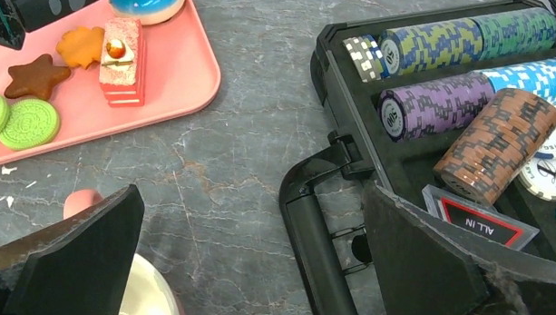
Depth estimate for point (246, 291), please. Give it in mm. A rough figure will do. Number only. 261
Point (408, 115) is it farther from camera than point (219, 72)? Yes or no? No.
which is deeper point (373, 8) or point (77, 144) point (373, 8)
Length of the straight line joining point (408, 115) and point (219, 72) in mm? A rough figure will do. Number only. 153
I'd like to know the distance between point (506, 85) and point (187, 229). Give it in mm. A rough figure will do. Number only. 242
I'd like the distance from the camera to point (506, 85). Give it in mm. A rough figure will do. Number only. 275
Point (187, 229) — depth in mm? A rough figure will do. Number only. 275
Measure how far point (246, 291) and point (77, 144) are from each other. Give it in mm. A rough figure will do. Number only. 169
